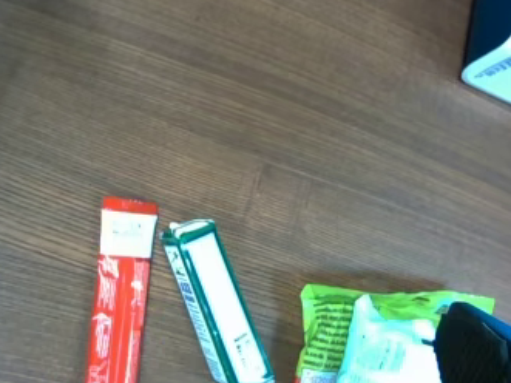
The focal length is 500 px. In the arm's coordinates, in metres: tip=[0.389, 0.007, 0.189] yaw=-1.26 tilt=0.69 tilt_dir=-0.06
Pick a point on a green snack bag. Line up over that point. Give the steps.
Green snack bag: at (329, 300)
Where the gripper would land: (86, 273)
Error right in the picture ≈ 0.146 m
Error up in the picture ≈ -0.016 m
Picture right, in the arm's axes = (cos(yaw), sin(yaw)) = (cos(-1.26), sin(-1.26)) = (0.306, -0.952)
Picture up, in the arm's axes = (-sin(yaw), cos(yaw)) = (0.952, 0.306)
Move = error right × picture right + error up × picture up = 0.146 × (0.306, -0.952) + (-0.016) × (0.952, 0.306) = (0.029, -0.144) m
Goal = tip + move = (0.389, 0.007) + (0.029, -0.144) = (0.418, -0.137) m
Distance to move = √(0.029² + (-0.144)²) = 0.147 m
Lined up already (within 0.02 m)? 0.147 ≥ 0.02, so no
